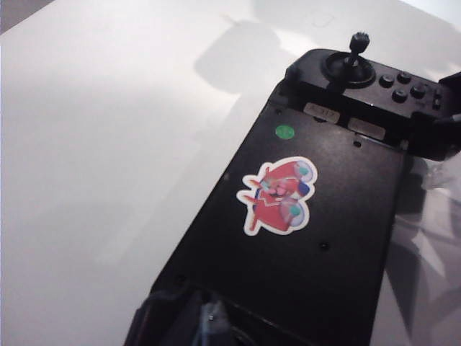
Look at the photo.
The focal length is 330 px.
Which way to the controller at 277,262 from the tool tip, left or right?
Right

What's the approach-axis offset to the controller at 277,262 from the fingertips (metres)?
Approx. 0.030 metres

